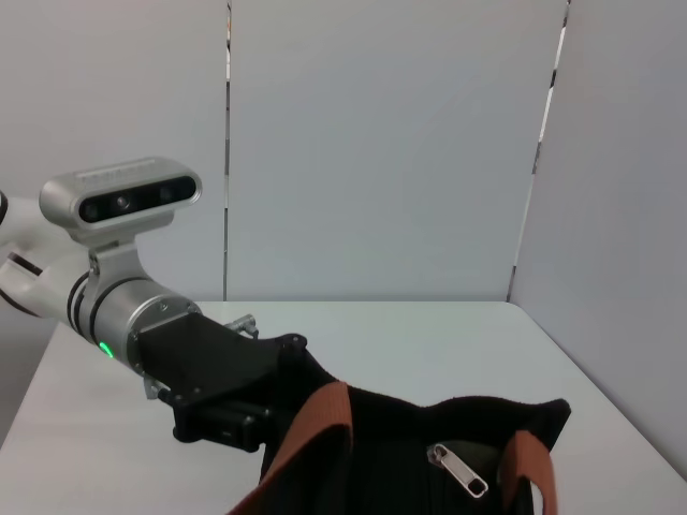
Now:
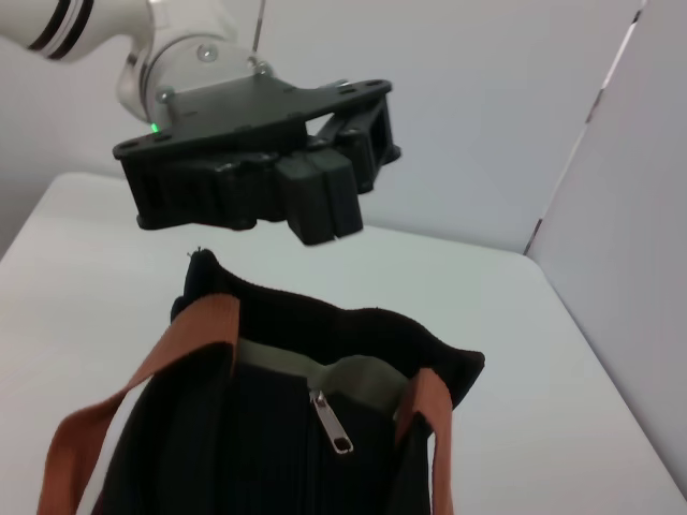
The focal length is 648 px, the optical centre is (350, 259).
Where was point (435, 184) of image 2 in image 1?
[411, 252]
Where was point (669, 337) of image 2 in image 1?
[647, 347]
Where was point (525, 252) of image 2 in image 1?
[508, 298]
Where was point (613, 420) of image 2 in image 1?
[616, 434]
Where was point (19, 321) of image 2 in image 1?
[55, 441]
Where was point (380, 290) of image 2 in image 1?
[379, 356]
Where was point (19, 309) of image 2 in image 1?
[53, 431]
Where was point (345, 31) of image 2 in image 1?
[304, 135]
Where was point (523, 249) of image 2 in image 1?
[505, 295]
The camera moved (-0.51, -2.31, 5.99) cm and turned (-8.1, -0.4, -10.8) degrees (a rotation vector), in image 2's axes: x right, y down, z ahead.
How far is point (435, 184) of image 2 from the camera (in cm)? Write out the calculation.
Match in image 1: (411, 252)
Lens distortion: small
Corrected for the turn = (411, 252) rotated by (8.1, 0.4, 10.8) degrees = (425, 172)
Shift in y = 172 - 184 = -12 px
Pixels from centre = 172 - 259 = -87 px
Depth = (focal length * move down - pixels from centre * move ahead) / shift = (648 * (-2.31) - (-87) * 5.99) / (-12) = (-1496.88 - (-521.13)) / (-12) = -975.75 / (-12) = 81.3 cm
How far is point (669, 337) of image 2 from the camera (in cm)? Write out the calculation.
Match in image 1: (647, 347)
Lens distortion: small
Corrected for the turn = (647, 347) rotated by (8.1, 0.4, 10.8) degrees = (635, 309)
Shift in x = 635 - 669 = -34 px
Pixels from centre = 635 - 350 = 285 px
Depth = (focal length * move right - pixels from centre * move ahead) / shift = (648 * (-0.51) - 285 * 5.99) / (-34) = (-330.48 - 1707.15) / (-34) = -2037.63 / (-34) = 59.9 cm
